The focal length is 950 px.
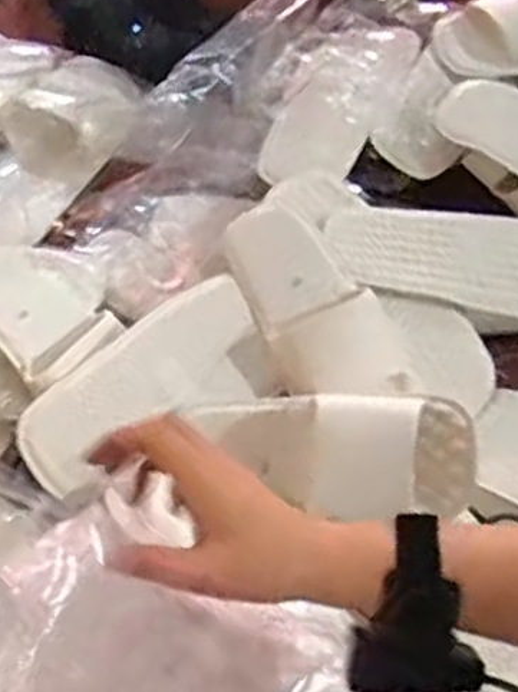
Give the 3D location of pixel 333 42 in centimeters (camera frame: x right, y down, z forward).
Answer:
(7.6, -30.9, 94.5)

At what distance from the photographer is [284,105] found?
35.44 inches

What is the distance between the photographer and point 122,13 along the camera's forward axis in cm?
103.2

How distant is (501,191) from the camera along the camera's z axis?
2.972 feet

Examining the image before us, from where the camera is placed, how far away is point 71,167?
969 mm

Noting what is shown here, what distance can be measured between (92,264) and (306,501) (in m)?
0.306

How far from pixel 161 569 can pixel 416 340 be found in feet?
1.201

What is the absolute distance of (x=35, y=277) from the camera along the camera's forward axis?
83.6 centimetres

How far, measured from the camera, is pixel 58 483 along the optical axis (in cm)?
69.7

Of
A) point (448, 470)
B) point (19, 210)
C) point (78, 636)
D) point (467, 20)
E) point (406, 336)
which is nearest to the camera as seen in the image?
point (78, 636)

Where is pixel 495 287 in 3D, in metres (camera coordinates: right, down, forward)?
(0.206, -0.051, 0.829)

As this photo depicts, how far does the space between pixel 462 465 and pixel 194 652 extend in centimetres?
23.2

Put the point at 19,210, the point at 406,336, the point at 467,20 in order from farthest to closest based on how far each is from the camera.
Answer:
1. the point at 467,20
2. the point at 19,210
3. the point at 406,336

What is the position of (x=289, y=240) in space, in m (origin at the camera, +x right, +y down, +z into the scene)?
(0.026, -0.090, 0.799)

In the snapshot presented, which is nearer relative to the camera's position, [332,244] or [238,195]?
[332,244]

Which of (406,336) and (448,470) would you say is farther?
(406,336)

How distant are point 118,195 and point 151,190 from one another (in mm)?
33

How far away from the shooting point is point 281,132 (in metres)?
0.899

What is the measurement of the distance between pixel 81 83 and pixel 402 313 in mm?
428

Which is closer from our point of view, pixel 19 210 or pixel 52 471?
pixel 52 471

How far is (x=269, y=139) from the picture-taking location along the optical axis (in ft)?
2.951

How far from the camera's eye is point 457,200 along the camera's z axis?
91.8 centimetres

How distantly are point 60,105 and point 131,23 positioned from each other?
17.3 cm
